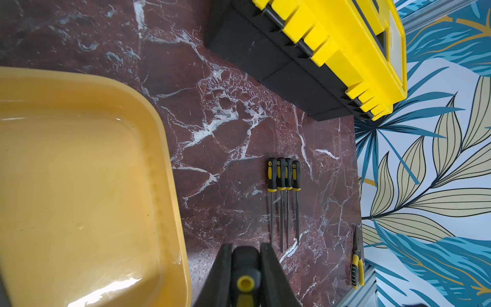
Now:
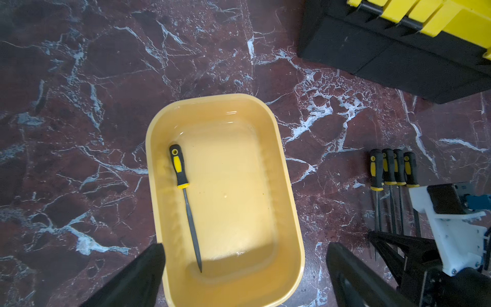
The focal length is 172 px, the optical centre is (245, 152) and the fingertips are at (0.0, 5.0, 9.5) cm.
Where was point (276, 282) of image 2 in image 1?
out of view
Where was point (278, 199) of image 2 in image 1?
[164, 221]
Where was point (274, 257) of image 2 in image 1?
[159, 291]
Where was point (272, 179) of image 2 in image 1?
[159, 196]
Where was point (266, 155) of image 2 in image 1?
[153, 165]
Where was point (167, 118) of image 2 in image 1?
out of view
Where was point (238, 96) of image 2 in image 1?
[107, 82]
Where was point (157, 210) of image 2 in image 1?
out of view
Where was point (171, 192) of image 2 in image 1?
out of view
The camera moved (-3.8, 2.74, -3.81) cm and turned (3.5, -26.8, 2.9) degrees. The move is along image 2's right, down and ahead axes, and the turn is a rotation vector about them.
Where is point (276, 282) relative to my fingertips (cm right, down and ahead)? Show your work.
Same point in image 1: out of view, so can't triangulate
Depth ≈ 22.0 cm
Right of the camera ≈ 4.0 cm
Down from the camera ≈ 15.5 cm
From the fingertips = (right, down, depth) - fingertips = (4.0, 15.5, 22.0) - (0.0, 5.0, 9.5) = (4.0, 10.5, 12.5) cm
Between the fingers? no
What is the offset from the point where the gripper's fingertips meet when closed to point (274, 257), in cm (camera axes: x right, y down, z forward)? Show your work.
Same point in image 1: (159, 291)
Lens distortion: small
Without the rotation = (159, 291) rotated by (-3.5, 26.8, -2.9) degrees = (251, 296)
Parallax in y = 296 - 257 = 39 px
Pixels from centre = 296 - 152 = 144 px
Depth = (focal length × move down - pixels from centre × move ahead) / parallax = (172 × 2.74 - 144 × (-3.81)) / 39 = (471.28 - (-548.64)) / 39 = 1019.92 / 39 = 26.2 cm
Right of the camera ≈ 4.4 cm
Down from the camera ≈ 15.0 cm
From the fingertips = (right, down, depth) - fingertips = (4.4, 15.0, 26.2) - (0.0, 5.0, 9.5) = (4.4, 10.0, 16.7) cm
Between the fingers? no
